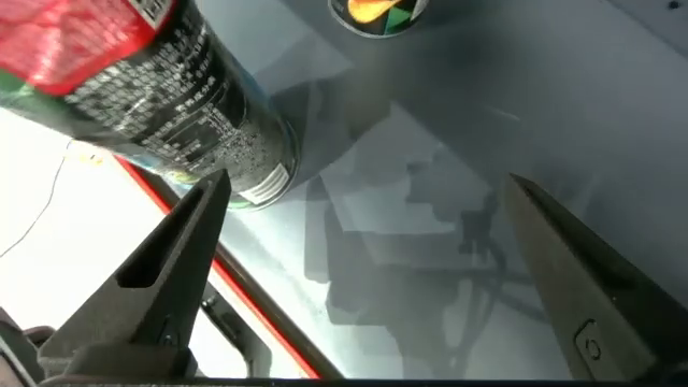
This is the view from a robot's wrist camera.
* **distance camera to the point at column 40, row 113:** 8.8 cm
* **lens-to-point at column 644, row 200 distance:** 23.0 cm
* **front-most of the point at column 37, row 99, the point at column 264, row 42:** the point at column 37, row 99
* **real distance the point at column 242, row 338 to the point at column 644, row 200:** 27.4 cm
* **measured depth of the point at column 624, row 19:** 24.2 cm
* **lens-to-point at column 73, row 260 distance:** 22.9 cm
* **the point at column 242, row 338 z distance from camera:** 21.3 cm
